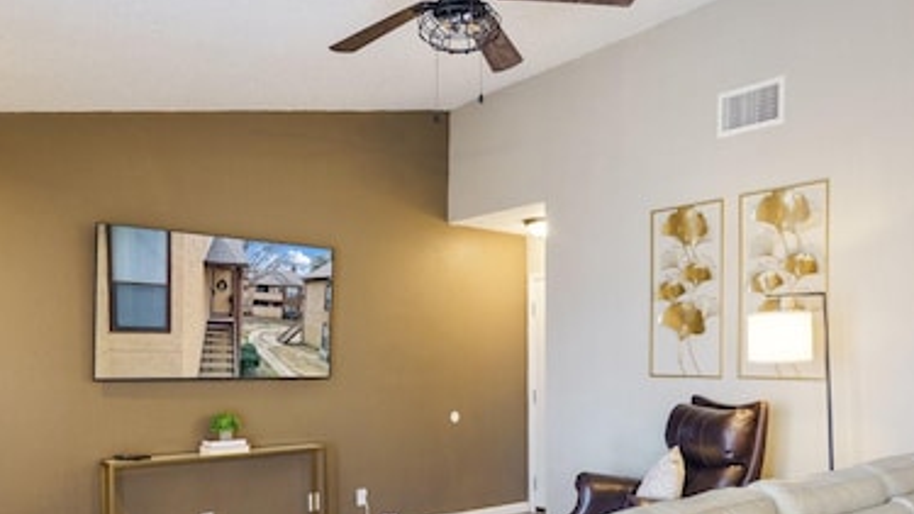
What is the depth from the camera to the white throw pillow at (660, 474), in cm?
397.1
